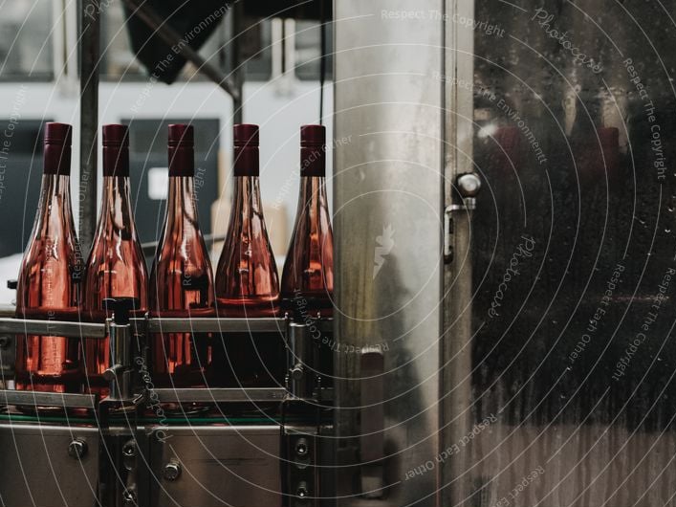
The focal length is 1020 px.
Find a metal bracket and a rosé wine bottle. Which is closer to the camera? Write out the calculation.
Metal bracket: at (468, 204), depth: about 108.9 cm
Rosé wine bottle: at (113, 253), depth: about 119.8 cm
Comparison: 108.9 < 119.8
Answer: metal bracket
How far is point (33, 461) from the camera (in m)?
1.089
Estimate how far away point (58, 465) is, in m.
1.086
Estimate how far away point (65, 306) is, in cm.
117.4
